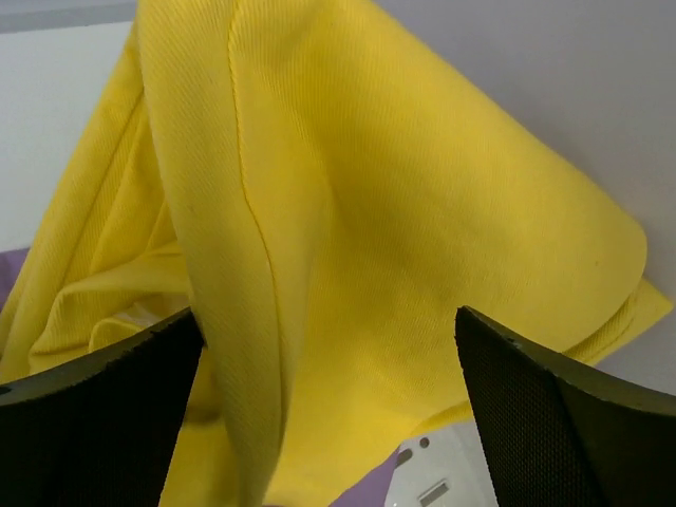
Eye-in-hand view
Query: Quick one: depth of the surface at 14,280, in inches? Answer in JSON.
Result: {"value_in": 6.7}
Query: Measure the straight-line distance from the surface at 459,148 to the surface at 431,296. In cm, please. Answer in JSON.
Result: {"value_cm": 6.7}
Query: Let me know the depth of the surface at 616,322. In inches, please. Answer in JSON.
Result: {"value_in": 8.0}
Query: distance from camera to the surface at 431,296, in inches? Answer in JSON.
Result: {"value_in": 7.5}
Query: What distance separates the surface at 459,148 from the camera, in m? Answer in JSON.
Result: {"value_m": 0.164}
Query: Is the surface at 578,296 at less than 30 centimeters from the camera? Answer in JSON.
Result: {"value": true}
